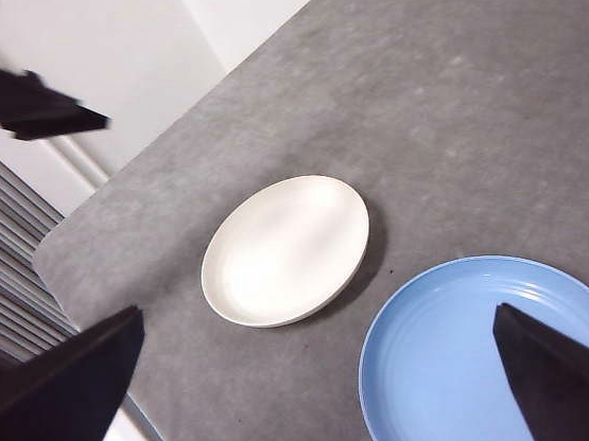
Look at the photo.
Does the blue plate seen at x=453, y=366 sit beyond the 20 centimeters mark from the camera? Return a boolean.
true
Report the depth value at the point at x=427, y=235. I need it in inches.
18.8 inches
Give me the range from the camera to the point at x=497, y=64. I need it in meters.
0.592 meters
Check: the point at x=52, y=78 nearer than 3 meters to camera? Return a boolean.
true
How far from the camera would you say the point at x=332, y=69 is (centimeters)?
75.0 centimeters
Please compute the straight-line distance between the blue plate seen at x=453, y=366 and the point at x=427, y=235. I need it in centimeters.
13.9 centimeters
